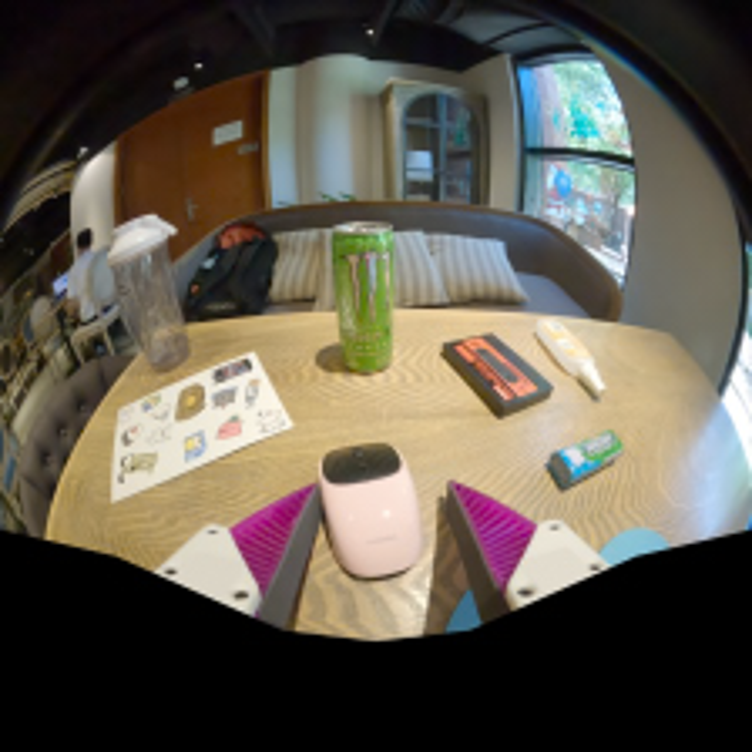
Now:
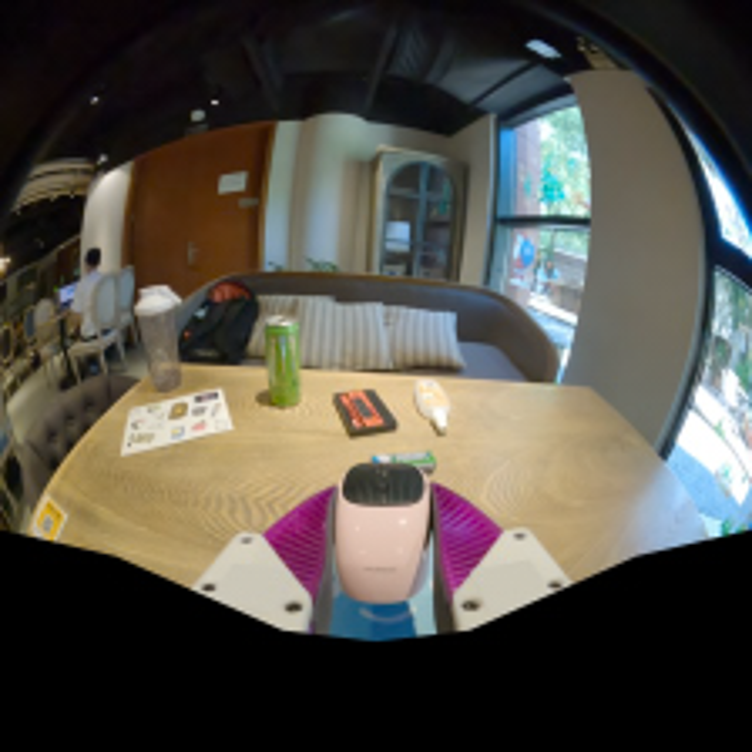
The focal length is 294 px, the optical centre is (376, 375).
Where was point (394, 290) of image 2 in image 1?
[434, 216]
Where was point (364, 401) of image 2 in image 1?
[492, 353]
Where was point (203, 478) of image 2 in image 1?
hidden
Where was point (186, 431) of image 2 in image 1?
[208, 441]
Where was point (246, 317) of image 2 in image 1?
[265, 258]
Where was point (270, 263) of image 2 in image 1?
[280, 203]
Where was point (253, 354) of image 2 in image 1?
[278, 299]
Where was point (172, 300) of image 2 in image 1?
[163, 230]
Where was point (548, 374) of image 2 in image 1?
[613, 310]
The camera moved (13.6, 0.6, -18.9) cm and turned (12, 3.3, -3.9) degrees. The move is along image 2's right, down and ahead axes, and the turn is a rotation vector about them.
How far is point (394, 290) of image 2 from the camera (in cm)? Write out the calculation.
Same point in image 1: (434, 216)
Lens distortion: too large to triangulate
Estimated depth ≈ 149.5 cm
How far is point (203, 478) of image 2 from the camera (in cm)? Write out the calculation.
Same point in image 1: hidden, so can't triangulate
Estimated depth ≈ 32.4 cm
